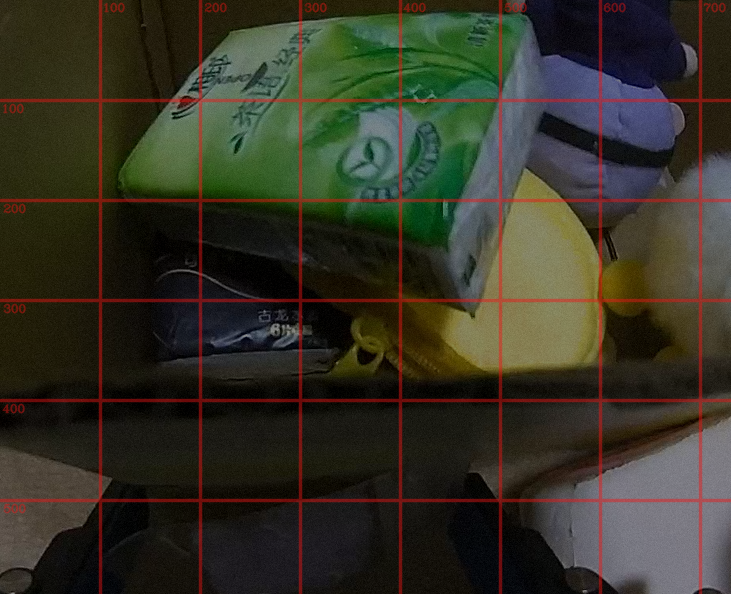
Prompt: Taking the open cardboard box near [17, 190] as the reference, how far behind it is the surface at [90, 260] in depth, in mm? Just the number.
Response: 27

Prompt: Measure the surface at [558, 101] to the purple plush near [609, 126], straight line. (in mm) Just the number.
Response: 18

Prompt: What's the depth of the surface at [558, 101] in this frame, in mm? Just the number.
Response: 137

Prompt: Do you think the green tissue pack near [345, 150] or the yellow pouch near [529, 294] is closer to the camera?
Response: green tissue pack

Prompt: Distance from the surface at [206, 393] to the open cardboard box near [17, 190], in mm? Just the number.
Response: 43

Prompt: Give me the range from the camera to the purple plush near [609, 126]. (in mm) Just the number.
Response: 132

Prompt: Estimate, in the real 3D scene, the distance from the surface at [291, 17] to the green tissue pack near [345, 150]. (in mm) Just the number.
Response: 103

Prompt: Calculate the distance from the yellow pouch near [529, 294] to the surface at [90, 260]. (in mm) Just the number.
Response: 93

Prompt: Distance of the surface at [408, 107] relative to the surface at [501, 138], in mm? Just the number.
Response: 14

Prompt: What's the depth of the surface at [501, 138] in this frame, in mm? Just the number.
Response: 70

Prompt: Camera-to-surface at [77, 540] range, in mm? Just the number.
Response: 72

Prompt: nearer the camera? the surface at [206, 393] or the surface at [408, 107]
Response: surface at [206, 393]

